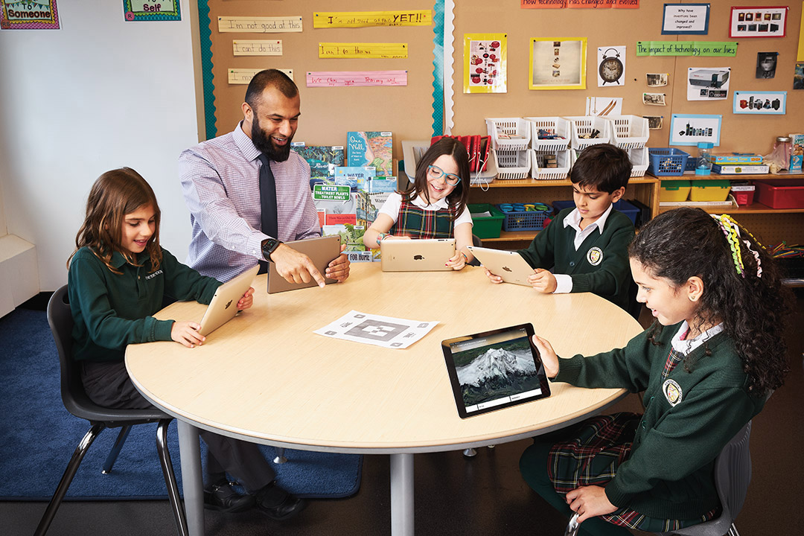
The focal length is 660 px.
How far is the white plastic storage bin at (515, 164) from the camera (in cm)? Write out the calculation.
Edge pixels: (497, 164), (530, 164)
True span ≈ 19.8 cm
Span in the image = 530 − 497 = 33 px
Depth = focal length × true span / span in the image = 660 × 19.8 / 33 = 396.0 cm
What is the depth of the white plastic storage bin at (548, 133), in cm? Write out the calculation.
Edge pixels: (531, 133), (570, 133)
True span ≈ 23.0 cm
Span in the image = 570 − 531 = 39 px
Depth = focal length × true span / span in the image = 660 × 23.0 / 39 = 389.2 cm
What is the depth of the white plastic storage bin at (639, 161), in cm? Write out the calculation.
Edge pixels: (638, 148), (638, 176)
True span ≈ 16.7 cm
Span in the image = 176 − 148 = 28 px
Depth = focal length × true span / span in the image = 660 × 16.7 / 28 = 393.6 cm
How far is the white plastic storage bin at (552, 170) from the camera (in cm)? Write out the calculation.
Edge pixels: (531, 164), (571, 164)
True span ≈ 23.1 cm
Span in the image = 571 − 531 = 40 px
Depth = focal length × true span / span in the image = 660 × 23.1 / 40 = 381.2 cm
